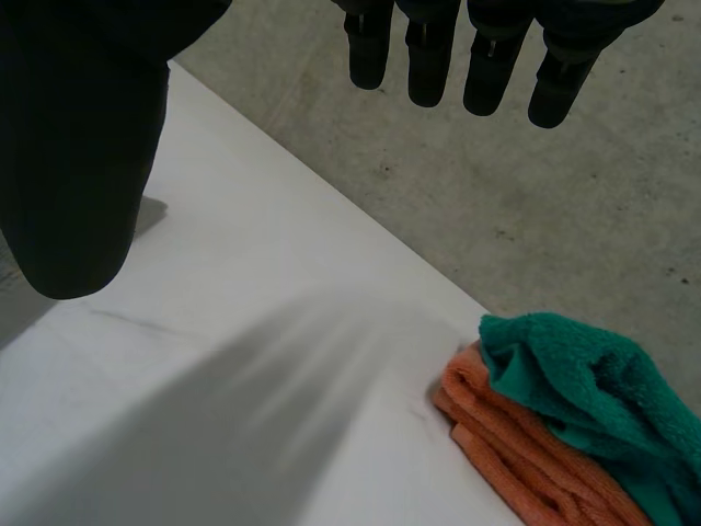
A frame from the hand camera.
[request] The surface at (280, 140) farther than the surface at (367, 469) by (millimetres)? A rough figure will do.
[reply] About 477 mm.
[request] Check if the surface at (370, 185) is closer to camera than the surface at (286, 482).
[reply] No
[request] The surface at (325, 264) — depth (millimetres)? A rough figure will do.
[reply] 448 mm from the camera.
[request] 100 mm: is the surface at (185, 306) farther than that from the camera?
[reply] Yes
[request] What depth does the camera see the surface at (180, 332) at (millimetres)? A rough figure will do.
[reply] Around 255 mm.
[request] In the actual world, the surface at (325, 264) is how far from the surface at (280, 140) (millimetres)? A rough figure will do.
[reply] Roughly 364 mm.
